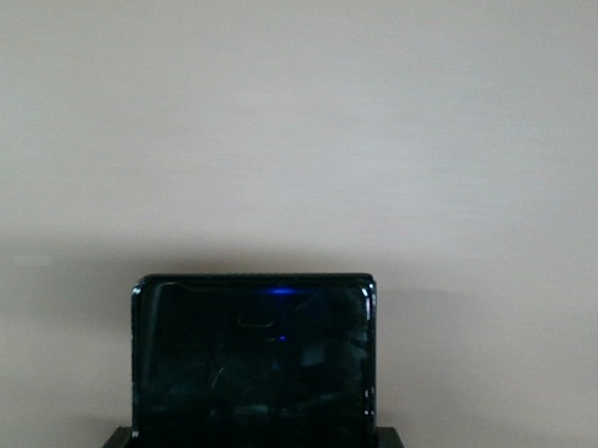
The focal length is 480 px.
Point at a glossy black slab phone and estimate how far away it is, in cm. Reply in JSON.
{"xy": [255, 364], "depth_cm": 13.4}
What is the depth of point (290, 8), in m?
0.169
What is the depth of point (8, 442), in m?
0.184
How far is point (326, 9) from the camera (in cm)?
16.9
